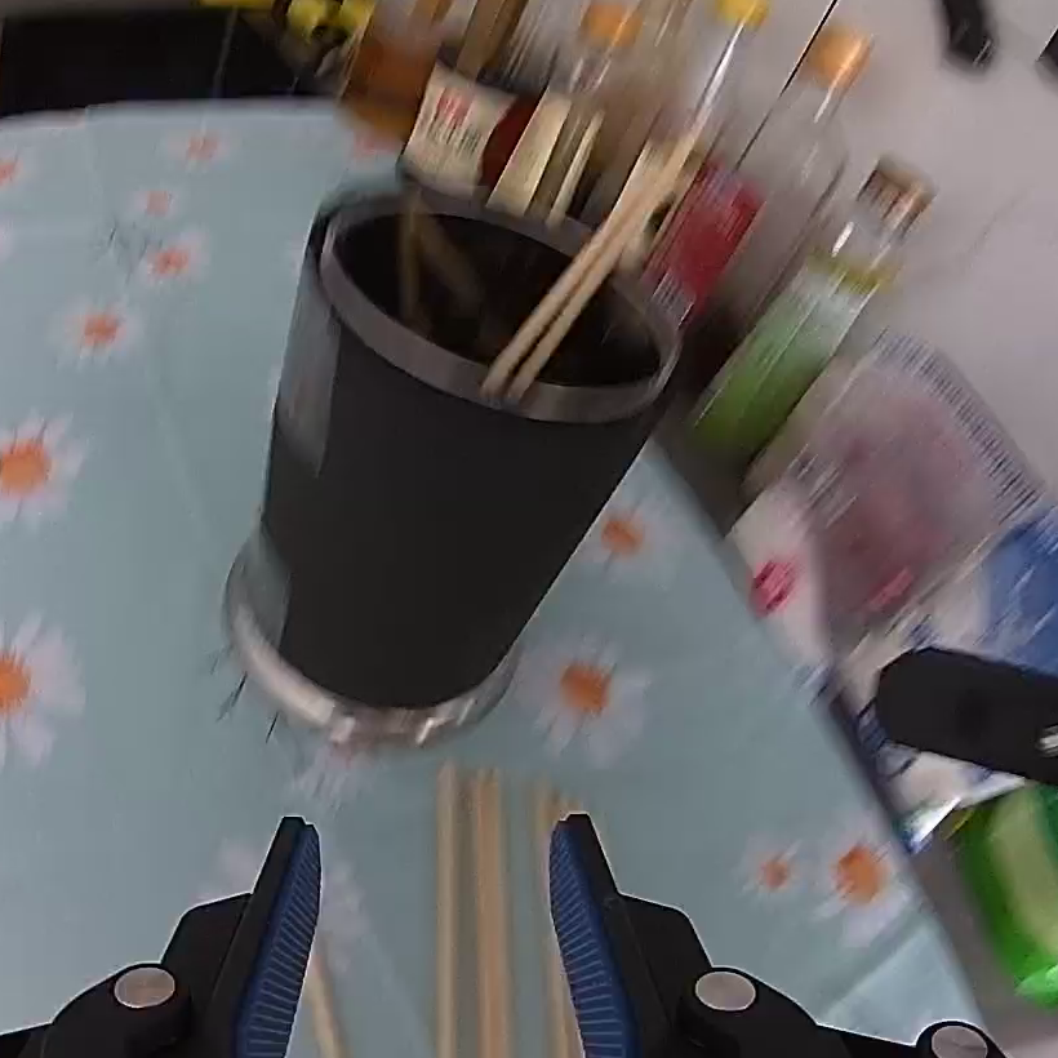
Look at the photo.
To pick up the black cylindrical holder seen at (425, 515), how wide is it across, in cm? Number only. 9
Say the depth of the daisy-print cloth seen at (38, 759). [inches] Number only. 10
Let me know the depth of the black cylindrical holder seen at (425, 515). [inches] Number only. 8
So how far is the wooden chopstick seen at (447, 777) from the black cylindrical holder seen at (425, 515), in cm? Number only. 13
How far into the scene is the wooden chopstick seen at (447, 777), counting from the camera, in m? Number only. 0.30
